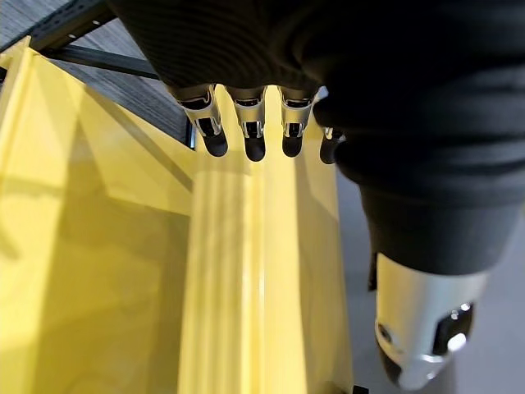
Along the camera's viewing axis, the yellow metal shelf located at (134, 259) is 43.5cm out.
